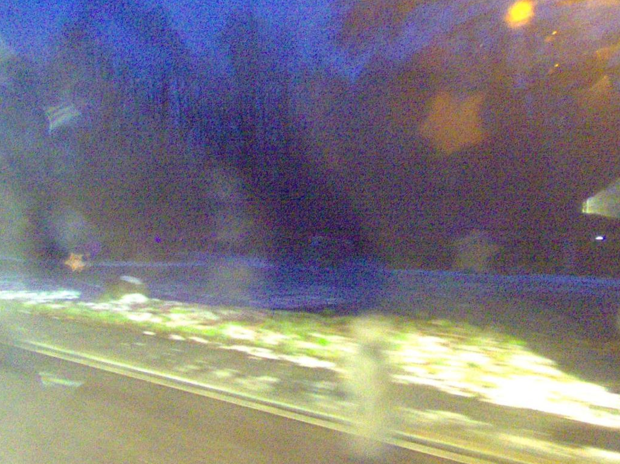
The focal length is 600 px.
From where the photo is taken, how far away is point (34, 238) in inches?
1672

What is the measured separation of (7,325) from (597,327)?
10.3 metres

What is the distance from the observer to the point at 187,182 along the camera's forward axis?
72.0 meters

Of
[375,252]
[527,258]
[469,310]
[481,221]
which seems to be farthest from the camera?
[375,252]

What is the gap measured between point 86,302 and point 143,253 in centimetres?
2751

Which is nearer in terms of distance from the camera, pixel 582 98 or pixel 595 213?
pixel 582 98

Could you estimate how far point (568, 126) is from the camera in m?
12.3

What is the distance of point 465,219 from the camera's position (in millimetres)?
47857

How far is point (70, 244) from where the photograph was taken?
39.4 m

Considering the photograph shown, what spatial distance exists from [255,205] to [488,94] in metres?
48.6

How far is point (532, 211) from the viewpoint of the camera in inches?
1789

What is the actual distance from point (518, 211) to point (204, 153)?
115 ft

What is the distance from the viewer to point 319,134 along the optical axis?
51338 millimetres

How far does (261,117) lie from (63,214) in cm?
1963

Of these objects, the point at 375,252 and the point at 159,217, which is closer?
the point at 159,217

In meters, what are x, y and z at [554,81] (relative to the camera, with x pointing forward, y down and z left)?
(11.36, -2.70, -4.47)

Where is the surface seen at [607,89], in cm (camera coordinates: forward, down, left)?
(1214, -271, -578)

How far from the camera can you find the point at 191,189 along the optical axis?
231ft

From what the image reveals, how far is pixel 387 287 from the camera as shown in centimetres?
2083

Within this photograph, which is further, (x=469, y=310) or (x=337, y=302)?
(x=337, y=302)

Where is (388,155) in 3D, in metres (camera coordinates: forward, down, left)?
(55.46, -6.82, -7.06)

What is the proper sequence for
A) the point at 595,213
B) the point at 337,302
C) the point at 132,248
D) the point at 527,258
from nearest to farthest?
the point at 337,302 < the point at 527,258 < the point at 132,248 < the point at 595,213

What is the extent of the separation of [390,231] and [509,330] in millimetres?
38596
